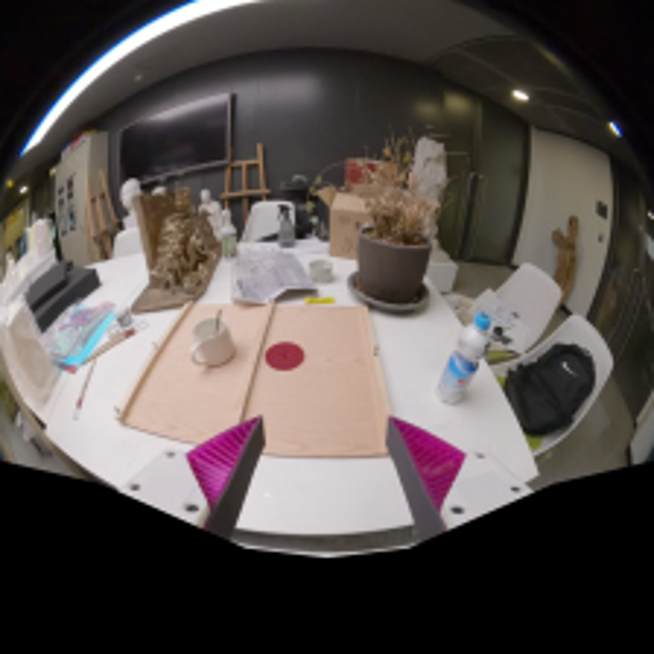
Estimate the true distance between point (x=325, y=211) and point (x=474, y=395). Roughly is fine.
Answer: 2.23m.
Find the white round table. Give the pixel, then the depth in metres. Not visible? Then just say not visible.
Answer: (x=322, y=497), 0.32m
